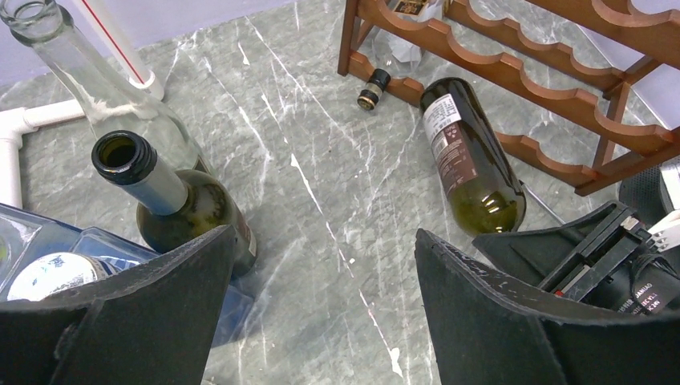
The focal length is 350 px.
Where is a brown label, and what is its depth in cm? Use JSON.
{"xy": [456, 168], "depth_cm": 36.7}
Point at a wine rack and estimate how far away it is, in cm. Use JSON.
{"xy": [648, 32], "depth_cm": 31.2}
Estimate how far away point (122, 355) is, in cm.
7.2
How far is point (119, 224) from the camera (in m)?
0.452
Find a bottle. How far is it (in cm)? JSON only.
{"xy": [483, 188], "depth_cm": 34.3}
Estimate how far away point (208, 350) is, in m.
0.119
